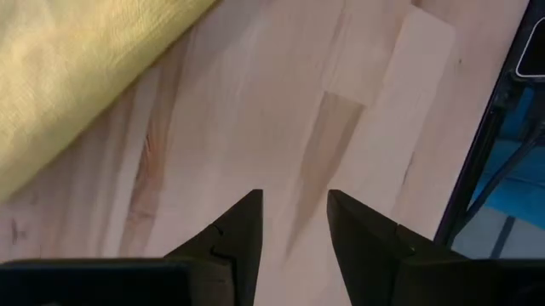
What's the left-right separation from the fingertips to the yellow microfibre towel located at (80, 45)?
Answer: 4.0 in left
Given the gripper's current pointing direction, how far ahead of the fingertips is the yellow microfibre towel?
Answer: 1.6 in
Looking through the gripper camera, what's the vertical distance between the gripper's aim line and the yellow microfibre towel?
Answer: 2.4 in up
